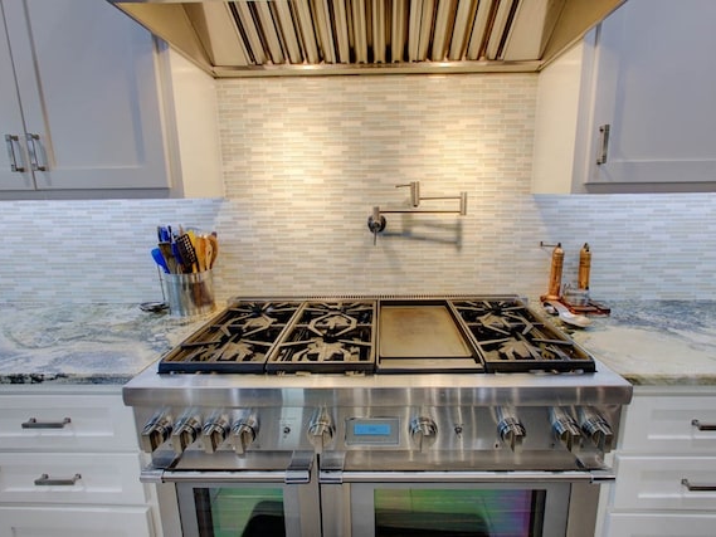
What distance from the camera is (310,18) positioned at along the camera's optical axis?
3.57 feet

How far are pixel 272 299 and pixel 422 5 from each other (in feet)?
3.80

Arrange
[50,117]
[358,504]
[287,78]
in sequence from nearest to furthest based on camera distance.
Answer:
[358,504] < [50,117] < [287,78]

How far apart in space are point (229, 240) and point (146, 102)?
23.0 inches

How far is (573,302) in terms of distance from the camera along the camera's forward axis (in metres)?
1.38

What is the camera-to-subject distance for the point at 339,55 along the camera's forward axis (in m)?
1.27

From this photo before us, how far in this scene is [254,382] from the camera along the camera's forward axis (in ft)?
3.09

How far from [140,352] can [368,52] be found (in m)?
1.22

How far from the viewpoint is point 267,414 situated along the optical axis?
95 cm

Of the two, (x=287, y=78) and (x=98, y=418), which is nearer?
(x=98, y=418)

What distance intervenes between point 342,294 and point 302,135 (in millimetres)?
668

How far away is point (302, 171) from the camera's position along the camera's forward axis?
1470 mm

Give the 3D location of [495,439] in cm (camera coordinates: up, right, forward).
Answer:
(-44, 35, 92)

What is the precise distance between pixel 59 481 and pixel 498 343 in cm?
131

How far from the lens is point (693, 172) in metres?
1.04

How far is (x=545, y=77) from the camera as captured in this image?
1.28m

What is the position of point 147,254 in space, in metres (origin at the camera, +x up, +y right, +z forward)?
(0.06, -0.88, 1.58)

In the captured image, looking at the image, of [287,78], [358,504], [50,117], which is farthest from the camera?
[287,78]

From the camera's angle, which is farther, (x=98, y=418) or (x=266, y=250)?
(x=266, y=250)

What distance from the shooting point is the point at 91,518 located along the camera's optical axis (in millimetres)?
1070

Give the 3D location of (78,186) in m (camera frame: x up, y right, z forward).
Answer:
(0.26, -0.89, 1.21)

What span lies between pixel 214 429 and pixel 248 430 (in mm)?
83
